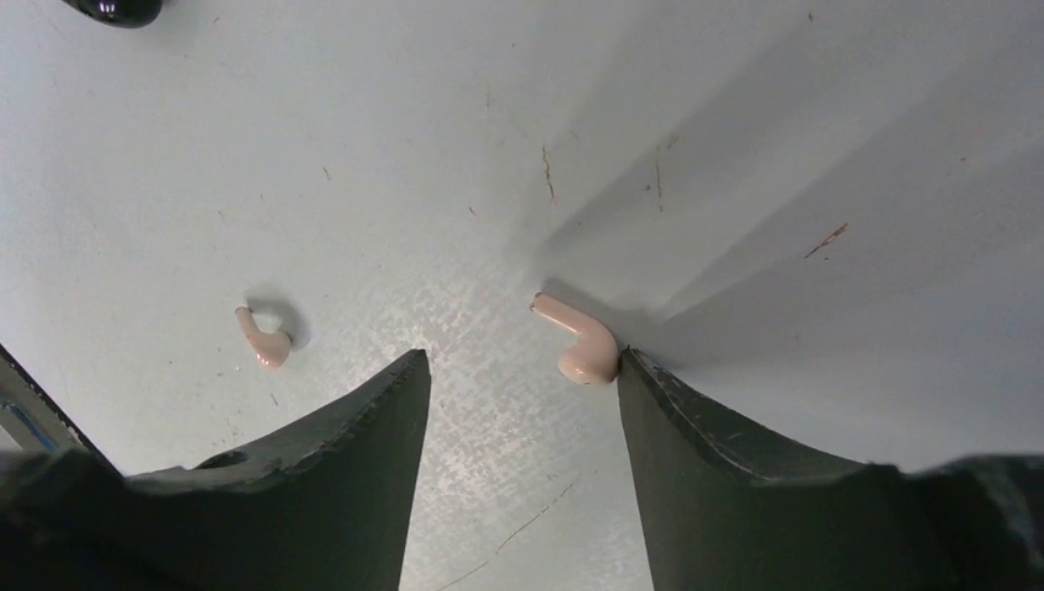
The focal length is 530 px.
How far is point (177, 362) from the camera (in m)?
0.28
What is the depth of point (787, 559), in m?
0.06
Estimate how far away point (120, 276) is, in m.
0.27
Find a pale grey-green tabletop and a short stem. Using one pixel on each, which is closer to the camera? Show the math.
Pale grey-green tabletop: at (763, 148), depth ≈ 11.4 cm
Short stem: at (576, 342), depth ≈ 15.6 cm
Compare the depths: 11.4 < 15.6
Closer: pale grey-green tabletop
